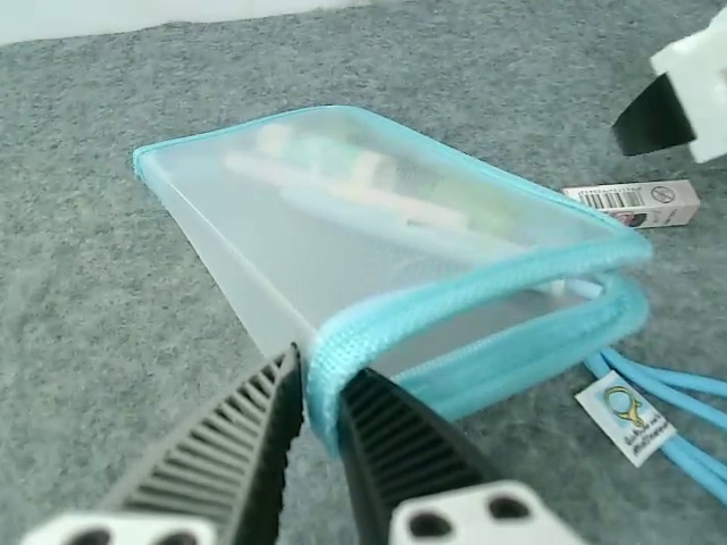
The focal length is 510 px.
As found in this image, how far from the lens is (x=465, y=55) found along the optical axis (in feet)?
1.044

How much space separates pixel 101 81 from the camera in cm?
31.4

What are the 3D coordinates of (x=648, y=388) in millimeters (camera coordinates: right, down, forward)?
(101, 40, 182)

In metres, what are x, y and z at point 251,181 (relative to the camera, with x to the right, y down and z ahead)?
(-0.051, -0.044, 0.238)

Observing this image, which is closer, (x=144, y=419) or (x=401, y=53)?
(x=144, y=419)

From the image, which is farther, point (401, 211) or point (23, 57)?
point (23, 57)

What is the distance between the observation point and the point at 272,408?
10.1 centimetres

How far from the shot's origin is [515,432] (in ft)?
0.592

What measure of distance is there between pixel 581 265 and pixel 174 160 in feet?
0.664

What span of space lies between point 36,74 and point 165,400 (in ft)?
0.818

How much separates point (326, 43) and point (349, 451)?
29.8cm

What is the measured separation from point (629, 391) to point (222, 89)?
266 millimetres

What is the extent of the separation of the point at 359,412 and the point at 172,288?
14.9cm

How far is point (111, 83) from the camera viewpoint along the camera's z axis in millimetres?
312

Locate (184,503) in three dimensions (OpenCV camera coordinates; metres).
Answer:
(-0.027, 0.035, 0.078)

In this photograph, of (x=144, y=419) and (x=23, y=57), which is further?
(x=23, y=57)

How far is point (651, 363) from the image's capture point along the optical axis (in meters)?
0.189

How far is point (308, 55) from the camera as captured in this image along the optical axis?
0.327m

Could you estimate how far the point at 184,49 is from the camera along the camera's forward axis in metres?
0.331

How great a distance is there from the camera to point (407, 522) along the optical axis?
0.235 ft

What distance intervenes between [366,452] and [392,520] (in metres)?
0.018
